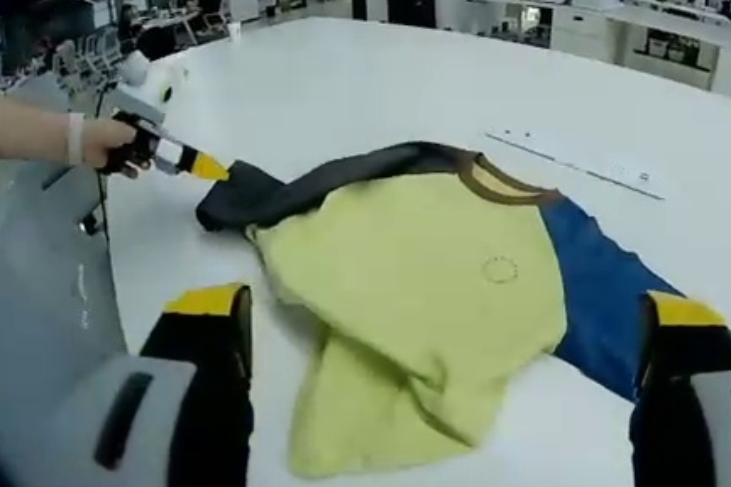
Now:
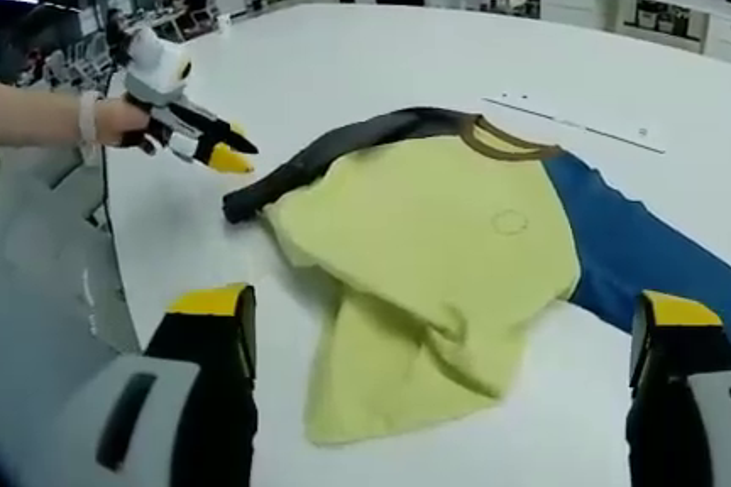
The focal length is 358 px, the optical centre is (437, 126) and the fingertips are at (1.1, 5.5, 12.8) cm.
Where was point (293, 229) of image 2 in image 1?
[282, 265]
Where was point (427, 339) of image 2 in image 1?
[409, 385]
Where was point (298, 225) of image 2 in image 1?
[288, 262]
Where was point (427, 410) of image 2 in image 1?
[404, 453]
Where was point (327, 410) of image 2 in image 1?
[308, 445]
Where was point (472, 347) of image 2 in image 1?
[452, 397]
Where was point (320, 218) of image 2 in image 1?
[311, 256]
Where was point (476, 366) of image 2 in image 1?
[455, 415]
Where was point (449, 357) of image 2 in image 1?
[429, 405]
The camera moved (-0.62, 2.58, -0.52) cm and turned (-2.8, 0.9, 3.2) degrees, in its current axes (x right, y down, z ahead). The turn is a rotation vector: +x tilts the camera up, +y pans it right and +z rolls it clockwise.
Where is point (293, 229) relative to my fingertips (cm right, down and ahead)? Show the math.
Match in image 1: (282, 265)
Lens distortion: too large to triangulate
Depth: about 26.2 cm
Right of the camera: about -11.6 cm
Down from the camera: about 8.2 cm
Offset = (right, down, depth) - fingertips = (-11.6, 8.2, 26.2) - (1.1, 5.5, 12.8) = (-12.7, 2.7, 13.4) cm
If I closed now, would that point be between the fingertips? no
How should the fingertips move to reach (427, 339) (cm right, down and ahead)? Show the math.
Match in image 1: (409, 385)
Lens distortion: too large to triangulate
Depth: about 21.7 cm
Right of the camera: about -0.7 cm
Down from the camera: about 14.8 cm
Offset = (right, down, depth) - fingertips = (-0.7, 14.8, 21.7) - (1.1, 5.5, 12.8) = (-1.8, 9.3, 8.9) cm
If I closed now, would that point be between the fingertips? no
